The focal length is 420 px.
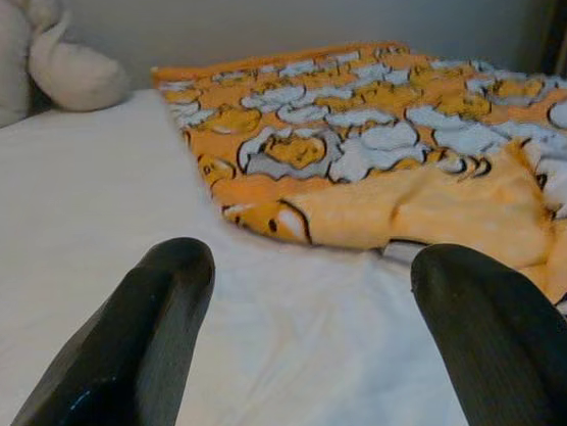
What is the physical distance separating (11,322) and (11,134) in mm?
643

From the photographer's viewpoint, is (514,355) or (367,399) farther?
(367,399)

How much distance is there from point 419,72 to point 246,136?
1.676ft

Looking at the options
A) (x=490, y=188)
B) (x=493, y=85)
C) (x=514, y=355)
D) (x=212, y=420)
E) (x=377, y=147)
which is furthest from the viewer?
(x=493, y=85)

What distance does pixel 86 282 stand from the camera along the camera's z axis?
42.7 cm

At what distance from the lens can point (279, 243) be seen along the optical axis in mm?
454

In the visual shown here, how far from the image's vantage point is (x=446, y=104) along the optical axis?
0.780 m

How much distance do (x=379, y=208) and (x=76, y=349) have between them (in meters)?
0.384

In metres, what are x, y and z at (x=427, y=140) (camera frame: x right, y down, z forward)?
(0.224, -0.112, 0.644)

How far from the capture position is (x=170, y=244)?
0.099 meters

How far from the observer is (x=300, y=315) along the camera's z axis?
14.16 inches

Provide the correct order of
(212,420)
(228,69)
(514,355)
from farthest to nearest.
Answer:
(228,69) > (212,420) > (514,355)

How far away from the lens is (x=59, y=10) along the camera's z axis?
934 mm

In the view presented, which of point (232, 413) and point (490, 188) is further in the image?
point (490, 188)

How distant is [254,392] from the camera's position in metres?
0.299

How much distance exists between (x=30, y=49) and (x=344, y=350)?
3.213 ft

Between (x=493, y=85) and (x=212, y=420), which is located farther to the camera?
(x=493, y=85)

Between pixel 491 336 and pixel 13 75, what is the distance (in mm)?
1107

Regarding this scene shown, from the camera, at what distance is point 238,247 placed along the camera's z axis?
0.455 metres

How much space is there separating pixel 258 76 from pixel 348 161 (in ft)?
1.897

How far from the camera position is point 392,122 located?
0.729 meters

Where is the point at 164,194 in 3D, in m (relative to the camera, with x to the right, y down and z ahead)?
(-0.165, -0.025, 0.579)

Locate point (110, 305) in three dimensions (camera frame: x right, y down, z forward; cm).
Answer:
(-2.9, 1.6, 6.9)
